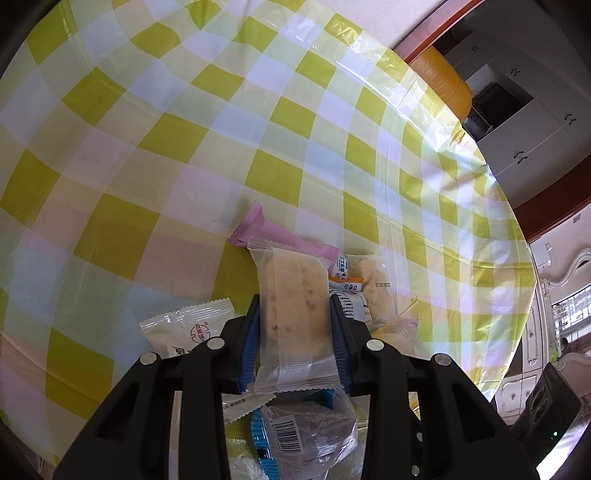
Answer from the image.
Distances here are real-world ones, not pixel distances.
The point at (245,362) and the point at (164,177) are 6 inches apart.
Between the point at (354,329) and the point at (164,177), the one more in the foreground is the point at (354,329).
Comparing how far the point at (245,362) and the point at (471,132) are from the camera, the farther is the point at (471,132).
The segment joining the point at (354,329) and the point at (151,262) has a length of 5 inches.
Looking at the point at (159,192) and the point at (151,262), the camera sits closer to the point at (151,262).
